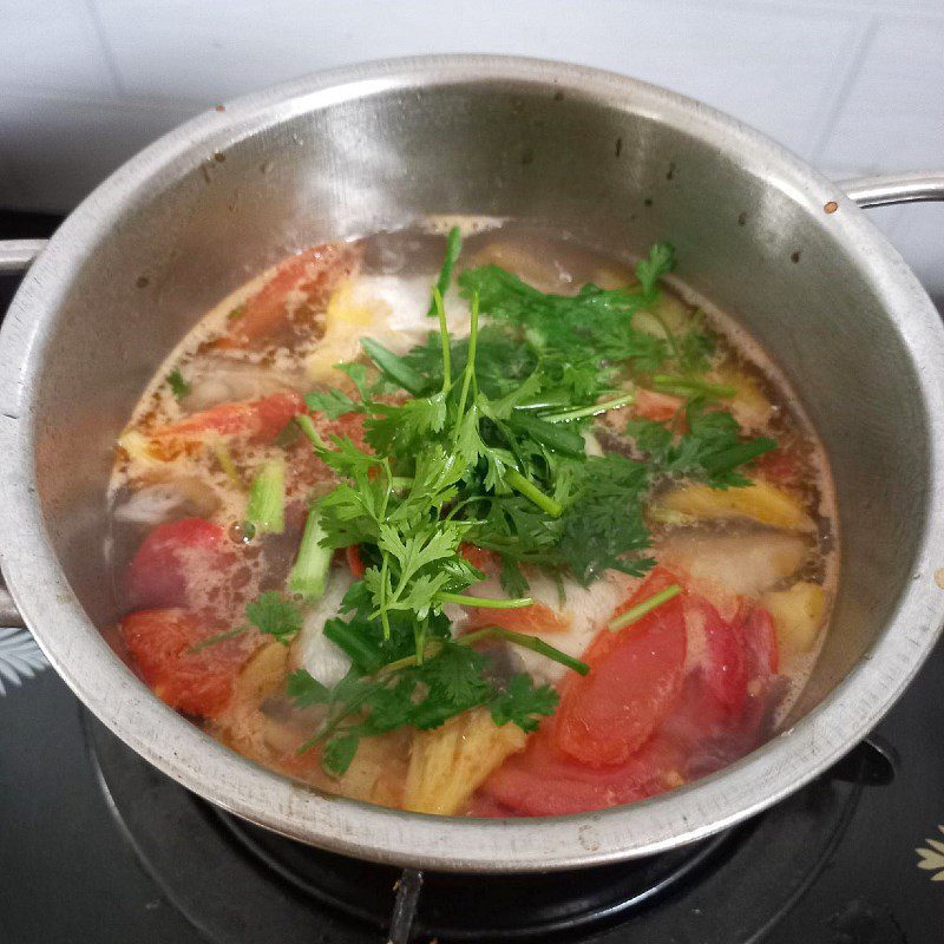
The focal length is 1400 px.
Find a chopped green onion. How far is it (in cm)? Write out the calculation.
Position in the image: (310, 561)
Edge pixels: (306, 602), (316, 506)
Apparent size = √((316 − 306)² + (602 − 506)²) = 97 px
Actual size ≈ 2.6 cm
Distance from the camera = focal length × actual size / apparent size = 1400 × 2.6 / 97 = 37.5 cm
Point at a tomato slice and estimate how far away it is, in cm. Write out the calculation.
Position in the image: (624, 682)
Edge pixels: (579, 760), (672, 578)
Apparent size = √((672 − 579)² + (760 − 578)²) = 204 px
Actual size ≈ 5.1 cm
Distance from the camera = focal length × actual size / apparent size = 1400 × 5.1 / 204 = 35.0 cm
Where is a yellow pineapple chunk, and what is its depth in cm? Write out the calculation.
Position in the image: (736, 505)
Edge pixels: (659, 499), (812, 519)
Apparent size = √((812 − 659)² + (519 − 499)²) = 154 px
Actual size ≈ 4.4 cm
Distance from the camera = focal length × actual size / apparent size = 1400 × 4.4 / 154 = 40.0 cm
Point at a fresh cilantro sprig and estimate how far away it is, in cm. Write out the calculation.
Position in the image: (699, 447)
Edge pixels: (627, 433), (774, 447)
Apparent size = √((774 − 627)² + (447 − 433)²) = 148 px
Actual size ≈ 4.2 cm
Distance from the camera = focal length × actual size / apparent size = 1400 × 4.2 / 148 = 39.7 cm
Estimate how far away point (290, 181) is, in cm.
42.6
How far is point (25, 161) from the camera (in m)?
0.48
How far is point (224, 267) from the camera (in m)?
0.43
